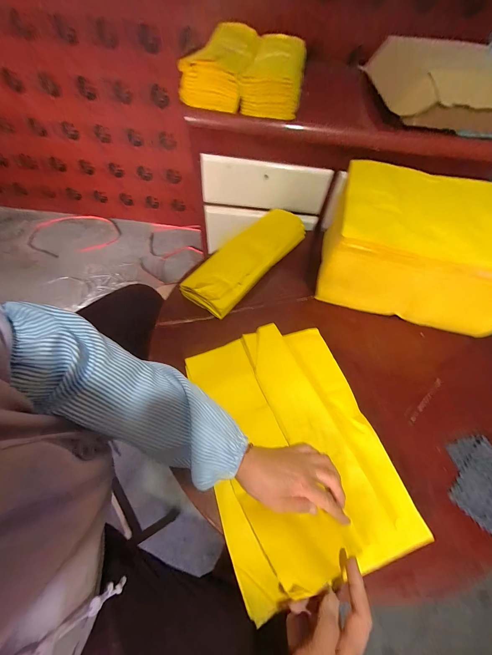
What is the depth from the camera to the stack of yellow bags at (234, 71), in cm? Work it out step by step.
Edges: (177, 65), (305, 65)
True size across the view ≈ 29.3 cm
Size in pixels = 305 - 177 = 128 px
Focal length ≈ 260 px
Distance from the camera = focal length · true size / size in pixels = 260 · 29.3 / 128 = 59.5 cm
